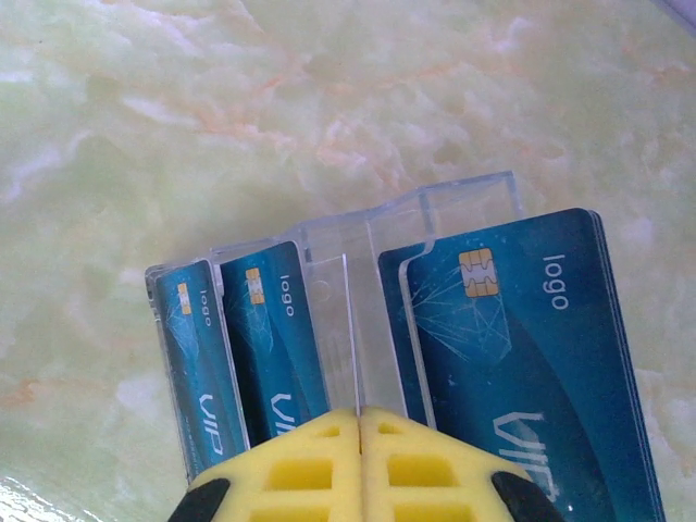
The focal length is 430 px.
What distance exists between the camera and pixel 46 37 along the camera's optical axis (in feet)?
0.554

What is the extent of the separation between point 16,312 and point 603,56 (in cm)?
30.0

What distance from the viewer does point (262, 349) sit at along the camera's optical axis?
0.131 metres

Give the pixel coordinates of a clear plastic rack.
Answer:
(457, 200)

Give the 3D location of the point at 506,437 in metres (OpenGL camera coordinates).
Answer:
(0.037, -0.042, -0.099)

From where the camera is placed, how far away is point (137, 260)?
0.559 ft

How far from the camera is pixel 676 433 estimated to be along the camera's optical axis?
21.7 centimetres

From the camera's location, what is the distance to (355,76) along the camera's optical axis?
195 mm

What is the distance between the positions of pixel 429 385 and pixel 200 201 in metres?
0.121

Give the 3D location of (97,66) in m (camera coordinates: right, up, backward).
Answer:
(-0.104, 0.080, -0.172)

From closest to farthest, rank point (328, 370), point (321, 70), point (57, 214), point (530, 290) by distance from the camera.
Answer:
point (530, 290) → point (328, 370) → point (57, 214) → point (321, 70)

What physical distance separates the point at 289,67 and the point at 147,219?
90 mm

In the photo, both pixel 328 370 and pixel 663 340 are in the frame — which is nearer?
pixel 328 370

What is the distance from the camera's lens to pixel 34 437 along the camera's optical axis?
0.520 ft

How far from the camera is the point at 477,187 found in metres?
0.203

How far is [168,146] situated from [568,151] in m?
0.192

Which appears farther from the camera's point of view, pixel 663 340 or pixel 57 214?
pixel 663 340

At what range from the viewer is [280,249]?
0.387ft
